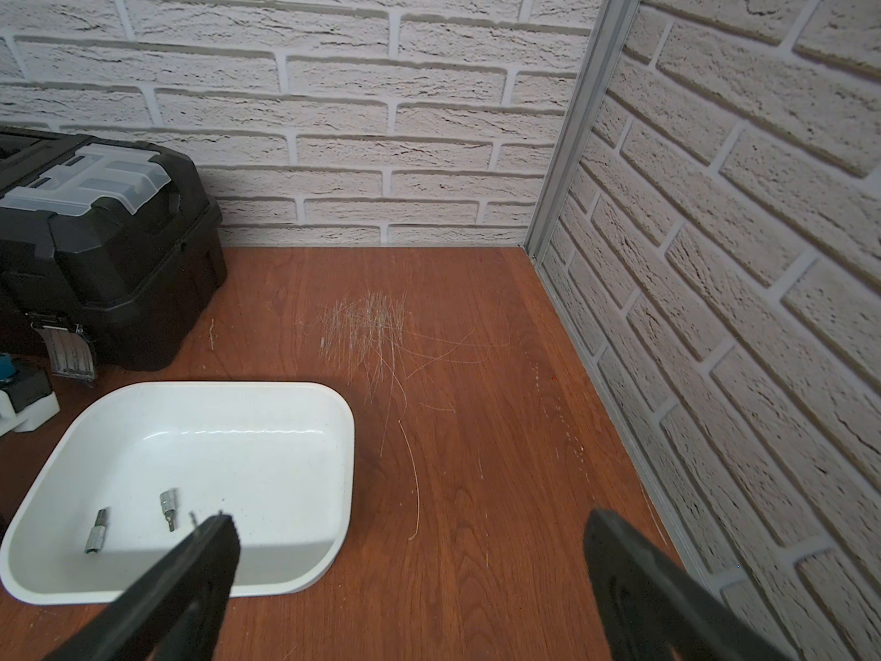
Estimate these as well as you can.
The black toolbox at column 66, row 228: how far in front of the fingers, along the direction the hand points?
25.8 cm.
Is the black toolbox at column 66, row 228 to the gripper's left or to its right?
Left.
